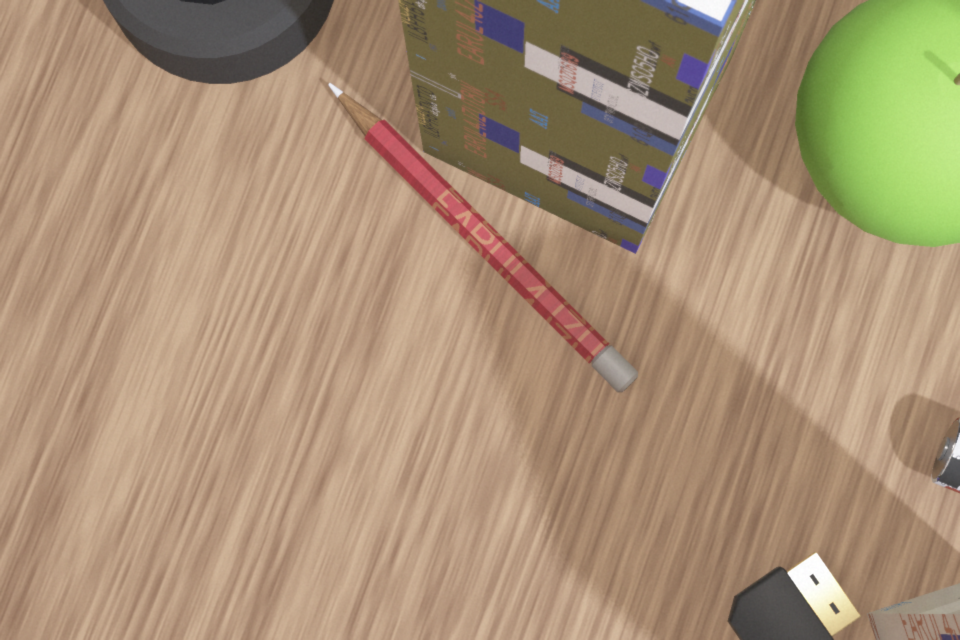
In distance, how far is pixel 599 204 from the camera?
51.9 centimetres

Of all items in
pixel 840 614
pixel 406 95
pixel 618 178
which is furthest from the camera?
pixel 406 95

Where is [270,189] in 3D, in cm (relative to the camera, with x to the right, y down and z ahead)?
(-6.5, -4.1, 56.3)

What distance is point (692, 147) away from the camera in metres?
0.563

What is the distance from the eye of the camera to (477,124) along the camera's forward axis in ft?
1.635

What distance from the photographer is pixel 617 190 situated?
1.621 feet

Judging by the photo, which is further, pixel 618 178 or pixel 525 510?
pixel 525 510

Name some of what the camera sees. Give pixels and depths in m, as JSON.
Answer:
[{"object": "plug", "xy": [793, 605], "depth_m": 0.530}]

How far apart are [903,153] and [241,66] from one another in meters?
0.198

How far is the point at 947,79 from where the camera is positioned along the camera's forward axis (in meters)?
0.493

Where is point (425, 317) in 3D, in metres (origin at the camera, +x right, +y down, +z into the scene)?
(-0.017, -0.001, 0.556)

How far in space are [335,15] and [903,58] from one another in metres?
0.180

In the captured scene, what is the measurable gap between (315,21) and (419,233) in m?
0.072

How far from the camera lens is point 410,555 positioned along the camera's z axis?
1.786 feet

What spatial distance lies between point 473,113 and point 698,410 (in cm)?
12.4

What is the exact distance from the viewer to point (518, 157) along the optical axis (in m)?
0.512

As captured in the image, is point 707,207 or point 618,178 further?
point 707,207

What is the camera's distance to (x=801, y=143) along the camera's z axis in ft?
1.732
